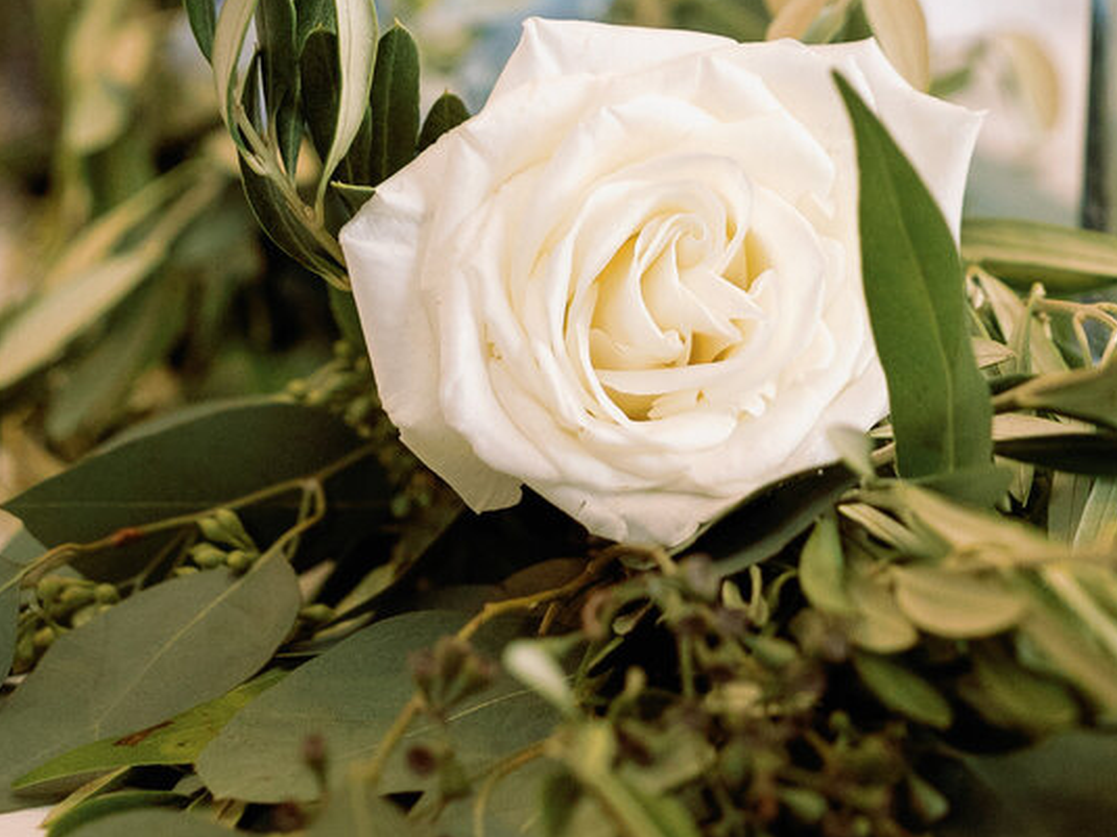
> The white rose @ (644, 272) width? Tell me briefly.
3.3 inches wide.
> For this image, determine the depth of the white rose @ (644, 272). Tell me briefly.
Looks like 30.6 inches.
